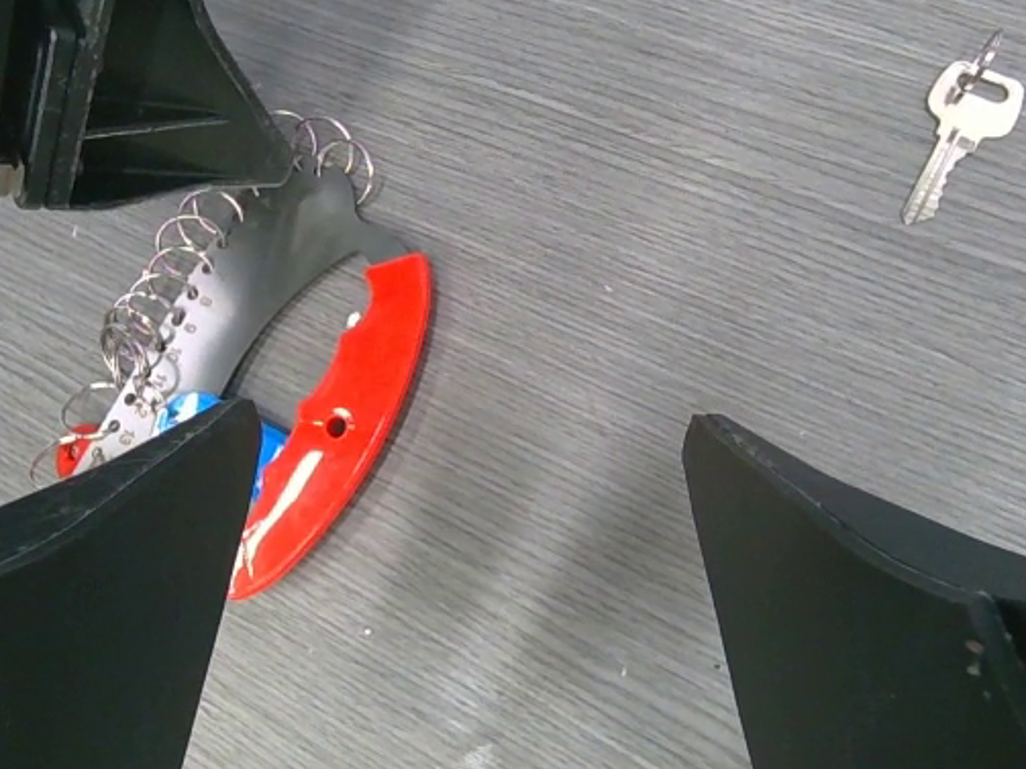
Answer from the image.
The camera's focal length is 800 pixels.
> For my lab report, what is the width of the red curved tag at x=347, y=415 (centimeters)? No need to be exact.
3
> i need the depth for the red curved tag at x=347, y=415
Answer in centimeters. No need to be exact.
24
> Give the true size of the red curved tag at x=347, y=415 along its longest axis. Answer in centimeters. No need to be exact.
11
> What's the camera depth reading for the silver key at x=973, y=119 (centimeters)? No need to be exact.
23
